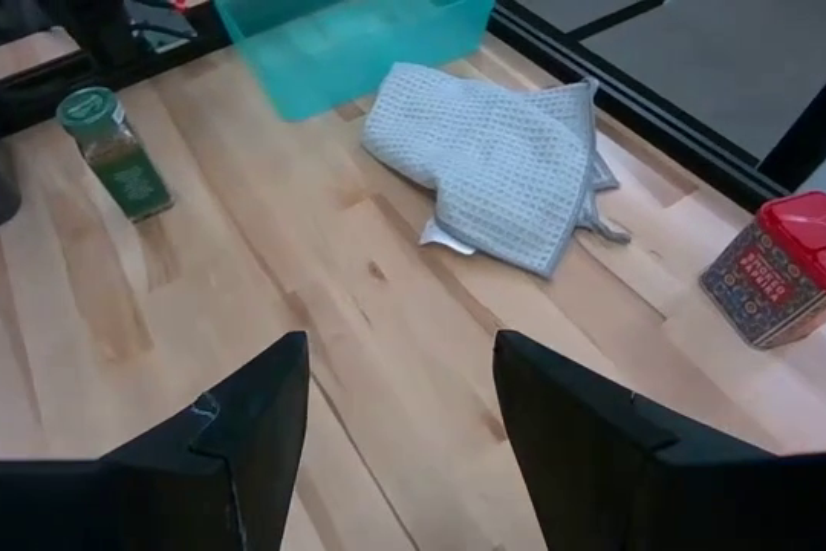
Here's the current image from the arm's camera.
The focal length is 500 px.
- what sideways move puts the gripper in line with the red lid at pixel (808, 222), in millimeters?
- Right 249 mm
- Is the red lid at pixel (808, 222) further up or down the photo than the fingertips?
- Up
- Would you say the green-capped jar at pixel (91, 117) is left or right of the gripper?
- Left
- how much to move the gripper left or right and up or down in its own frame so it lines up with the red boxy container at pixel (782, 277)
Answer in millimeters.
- Right 241 mm, down 52 mm
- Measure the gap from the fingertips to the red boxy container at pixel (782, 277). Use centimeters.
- 30.7 cm
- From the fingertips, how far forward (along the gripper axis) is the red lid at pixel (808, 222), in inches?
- 7.3 in
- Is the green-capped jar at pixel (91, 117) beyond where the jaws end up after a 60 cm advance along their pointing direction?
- No
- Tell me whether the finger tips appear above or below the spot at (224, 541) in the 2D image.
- Above
